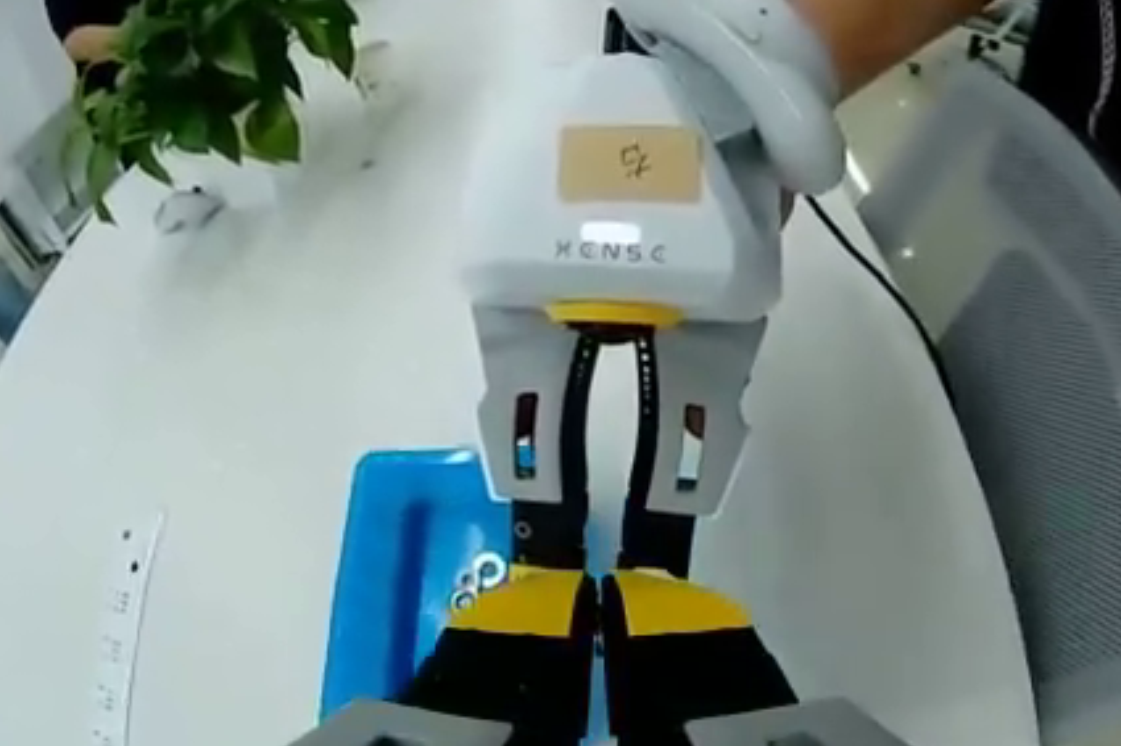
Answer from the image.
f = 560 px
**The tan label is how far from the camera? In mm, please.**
96

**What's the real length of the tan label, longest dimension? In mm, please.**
25

